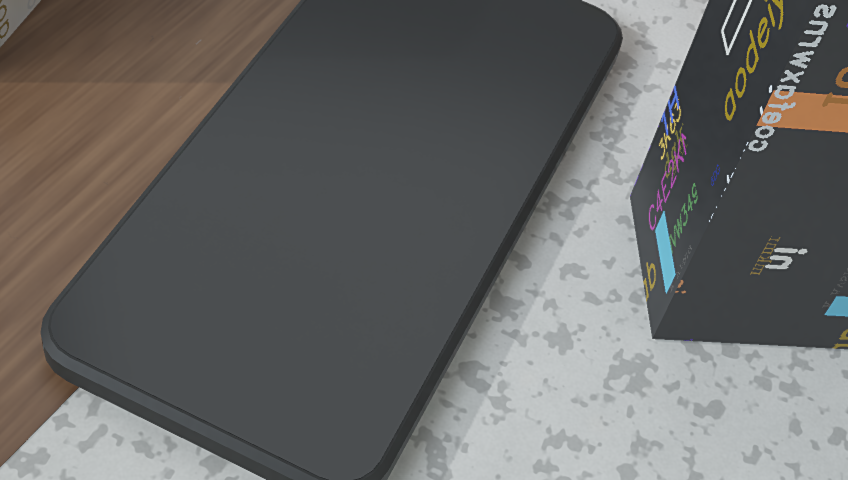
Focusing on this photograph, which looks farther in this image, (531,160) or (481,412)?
(531,160)

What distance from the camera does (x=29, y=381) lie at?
25.4 centimetres

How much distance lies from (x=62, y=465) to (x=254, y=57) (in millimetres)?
107

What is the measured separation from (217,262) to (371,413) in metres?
0.045

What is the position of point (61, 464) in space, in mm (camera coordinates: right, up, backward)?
(-67, -41, -245)

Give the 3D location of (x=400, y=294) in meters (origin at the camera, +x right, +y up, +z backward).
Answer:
(-0.005, -0.011, -0.268)

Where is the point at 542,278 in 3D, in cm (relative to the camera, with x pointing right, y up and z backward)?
(2.6, -0.8, -28.6)

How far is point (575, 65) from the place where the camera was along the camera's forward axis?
0.316 metres

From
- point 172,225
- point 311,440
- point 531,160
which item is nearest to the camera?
point 311,440

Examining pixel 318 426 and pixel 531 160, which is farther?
pixel 531 160

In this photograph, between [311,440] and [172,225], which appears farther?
[172,225]

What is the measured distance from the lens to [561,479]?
25.7 cm

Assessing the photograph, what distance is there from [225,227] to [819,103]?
120mm

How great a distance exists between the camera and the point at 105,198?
11.15 inches

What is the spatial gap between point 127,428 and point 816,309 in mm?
140

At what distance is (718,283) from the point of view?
0.264 metres

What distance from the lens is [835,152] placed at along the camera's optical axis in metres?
0.233

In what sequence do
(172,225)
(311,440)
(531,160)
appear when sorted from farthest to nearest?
(531,160) > (172,225) > (311,440)

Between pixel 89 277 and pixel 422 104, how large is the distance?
0.086 metres

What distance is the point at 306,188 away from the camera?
0.282m

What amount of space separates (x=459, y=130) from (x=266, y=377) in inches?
3.07

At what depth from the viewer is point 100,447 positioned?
0.813ft

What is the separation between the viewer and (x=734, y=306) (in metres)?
0.270
